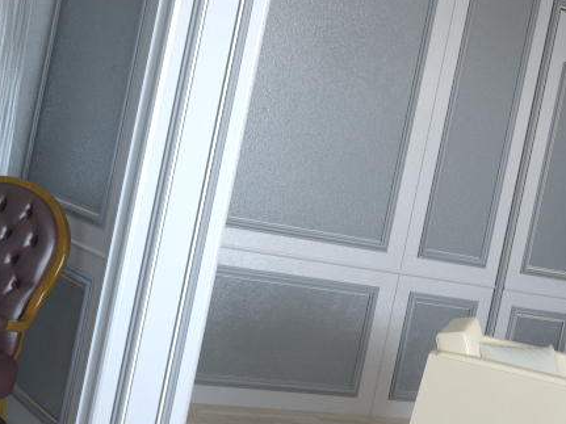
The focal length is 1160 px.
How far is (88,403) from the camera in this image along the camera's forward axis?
11.4ft

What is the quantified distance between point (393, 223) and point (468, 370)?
5.14 ft

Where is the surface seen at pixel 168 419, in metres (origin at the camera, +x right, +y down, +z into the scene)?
(-0.35, 0.64, 3.59)

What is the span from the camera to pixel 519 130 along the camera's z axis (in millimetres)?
5508

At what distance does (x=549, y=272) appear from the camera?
225 inches

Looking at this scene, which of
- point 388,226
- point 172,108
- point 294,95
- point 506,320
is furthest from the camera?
point 506,320

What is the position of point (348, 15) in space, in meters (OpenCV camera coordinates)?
(0.28, -0.84, 4.93)

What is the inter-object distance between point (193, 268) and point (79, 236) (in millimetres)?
421

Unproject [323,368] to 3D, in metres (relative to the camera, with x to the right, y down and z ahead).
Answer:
(0.18, 0.68, 5.12)

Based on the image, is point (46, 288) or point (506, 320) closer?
point (46, 288)

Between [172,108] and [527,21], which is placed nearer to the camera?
[172,108]

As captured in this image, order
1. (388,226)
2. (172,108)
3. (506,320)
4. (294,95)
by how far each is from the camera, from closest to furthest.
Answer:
(172,108) < (294,95) < (388,226) < (506,320)

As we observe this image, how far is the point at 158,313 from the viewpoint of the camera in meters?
3.52

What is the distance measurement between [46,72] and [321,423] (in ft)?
6.14

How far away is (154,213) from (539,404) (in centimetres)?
134

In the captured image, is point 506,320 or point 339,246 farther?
point 506,320

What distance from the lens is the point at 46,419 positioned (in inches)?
145

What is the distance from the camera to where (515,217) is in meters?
5.56

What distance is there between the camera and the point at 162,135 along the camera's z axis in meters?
3.45

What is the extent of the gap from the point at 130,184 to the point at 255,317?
5.18ft

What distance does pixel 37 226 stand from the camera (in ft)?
11.8

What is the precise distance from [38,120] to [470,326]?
171cm

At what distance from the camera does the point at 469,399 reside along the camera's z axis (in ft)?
12.1
